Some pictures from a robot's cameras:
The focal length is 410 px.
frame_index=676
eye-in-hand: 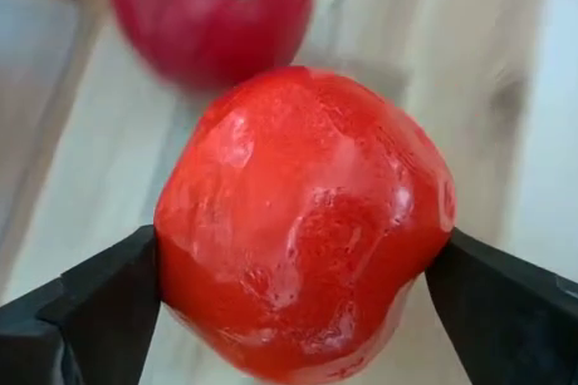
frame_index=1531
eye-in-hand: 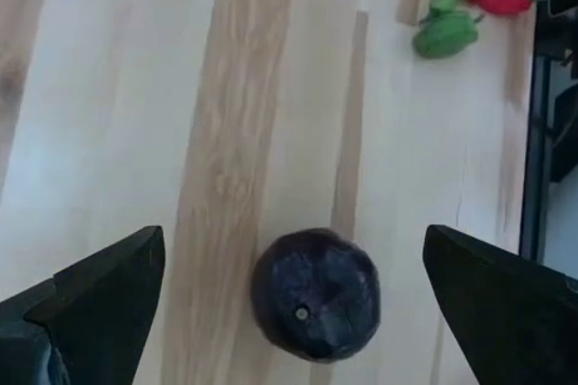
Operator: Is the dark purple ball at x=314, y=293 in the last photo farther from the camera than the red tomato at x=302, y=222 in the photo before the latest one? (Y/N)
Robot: Y.
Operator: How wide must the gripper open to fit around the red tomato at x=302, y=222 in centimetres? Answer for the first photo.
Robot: Roughly 5.9 centimetres.
